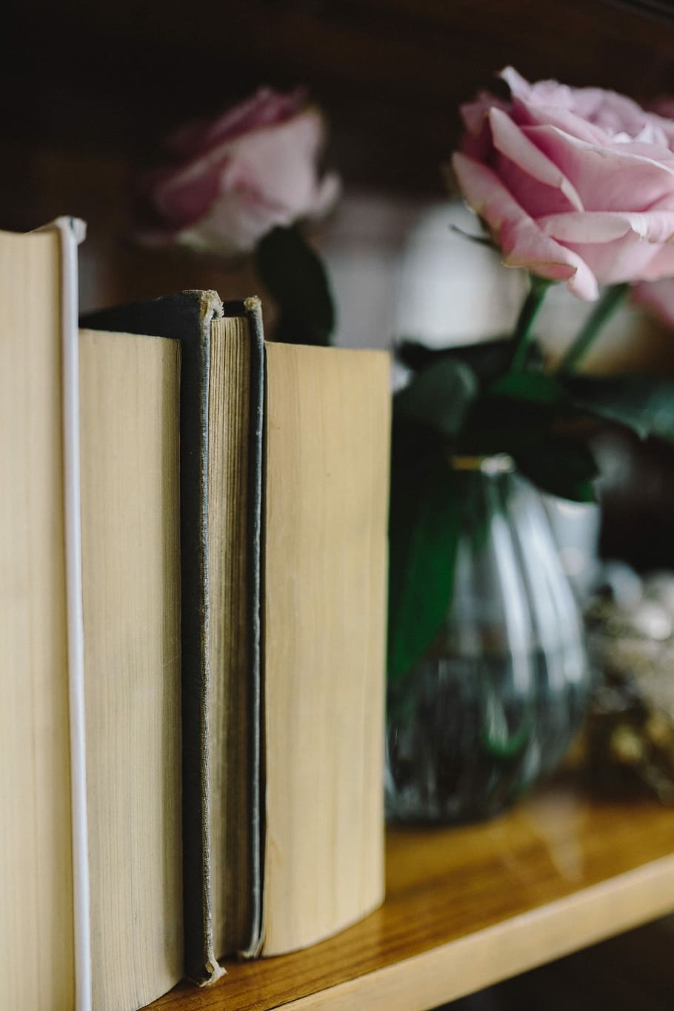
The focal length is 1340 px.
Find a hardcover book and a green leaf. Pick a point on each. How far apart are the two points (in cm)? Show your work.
Hardcover book: pixel (279, 626), depth ≈ 41.3 cm
Green leaf: pixel (418, 553), depth ≈ 48.9 cm
Gap across the image ≈ 5.2 cm
Depth gap = 48.9 - 41.3 = 7.6 cm
Straight-line distance = sqrt(gap across the image^2 + depth gap^2) = sqrt(5.2^2 + 7.6^2) = 9.2 cm
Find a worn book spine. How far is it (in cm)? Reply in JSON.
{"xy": [193, 609], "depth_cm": 39.5}
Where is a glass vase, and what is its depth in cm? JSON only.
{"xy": [489, 662], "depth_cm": 52.4}
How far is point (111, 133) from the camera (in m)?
0.592
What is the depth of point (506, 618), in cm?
52.7
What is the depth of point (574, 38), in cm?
54.5
